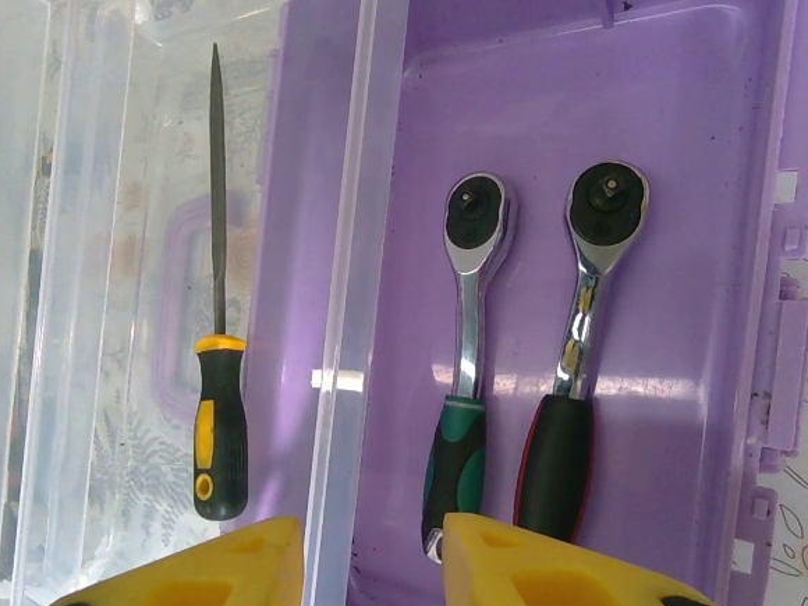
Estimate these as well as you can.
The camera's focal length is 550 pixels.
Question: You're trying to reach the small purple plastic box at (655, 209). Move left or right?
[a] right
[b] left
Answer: [a]

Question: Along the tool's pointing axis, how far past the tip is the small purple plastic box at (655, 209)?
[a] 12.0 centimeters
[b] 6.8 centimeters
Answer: [a]

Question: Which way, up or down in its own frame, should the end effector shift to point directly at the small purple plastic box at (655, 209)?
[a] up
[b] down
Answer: [a]

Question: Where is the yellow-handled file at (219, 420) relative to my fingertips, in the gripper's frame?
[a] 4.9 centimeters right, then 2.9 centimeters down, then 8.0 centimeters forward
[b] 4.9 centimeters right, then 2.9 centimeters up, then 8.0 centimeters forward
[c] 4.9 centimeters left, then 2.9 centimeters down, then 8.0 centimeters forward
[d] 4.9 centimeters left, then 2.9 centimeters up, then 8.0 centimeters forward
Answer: [c]

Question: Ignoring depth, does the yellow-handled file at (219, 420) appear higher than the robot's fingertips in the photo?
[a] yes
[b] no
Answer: [a]

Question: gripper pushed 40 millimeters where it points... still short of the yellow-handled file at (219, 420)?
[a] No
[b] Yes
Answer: [b]

